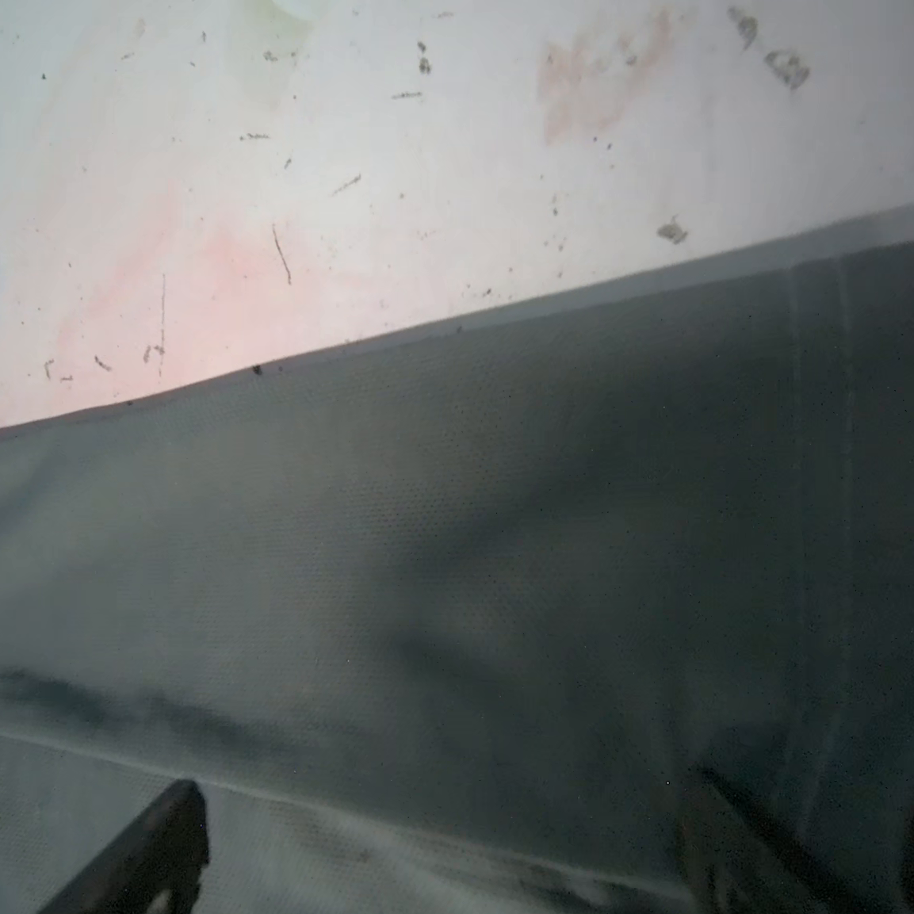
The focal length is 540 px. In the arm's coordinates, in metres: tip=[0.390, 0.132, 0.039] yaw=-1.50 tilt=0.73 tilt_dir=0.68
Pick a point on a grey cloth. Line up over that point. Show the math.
Grey cloth: at (450, 583)
Going straight down, the gripper lands at: (460, 767)
Offset right in the picture ≈ -0.003 m
Offset up in the picture ≈ 0.034 m
Picture right, in the arm's axes = (cos(yaw), sin(yaw)) = (cos(-1.50), sin(-1.50)) = (0.071, -0.997)
Picture up, in the arm's axes = (-sin(yaw), cos(yaw)) = (0.997, 0.071)
Move = offset right × picture right + offset up × picture up = -0.003 × (0.071, -0.997) + 0.034 × (0.997, 0.071) = (0.034, 0.005) m
New position = tip + move = (0.390, 0.132) + (0.034, 0.005) = (0.424, 0.137) m
Distance to move = √(0.034² + 0.005²) = 0.034 m
Already lined up (within 0.02 m)? 0.034 ≥ 0.02, so no
